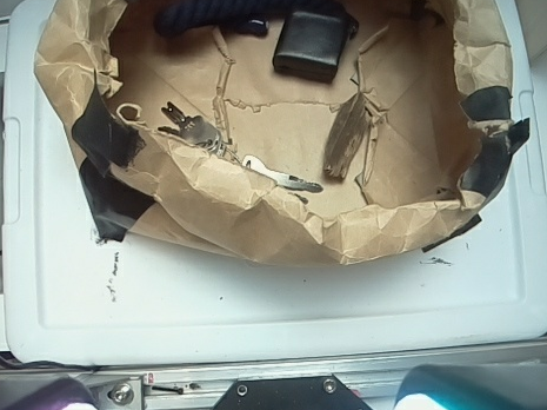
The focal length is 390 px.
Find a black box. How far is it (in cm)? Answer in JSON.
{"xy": [313, 44], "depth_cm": 27.0}
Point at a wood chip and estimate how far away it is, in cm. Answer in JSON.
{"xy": [346, 140], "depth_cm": 28.3}
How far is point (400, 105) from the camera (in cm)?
28.7
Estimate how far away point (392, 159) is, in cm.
28.6
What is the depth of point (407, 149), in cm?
28.6
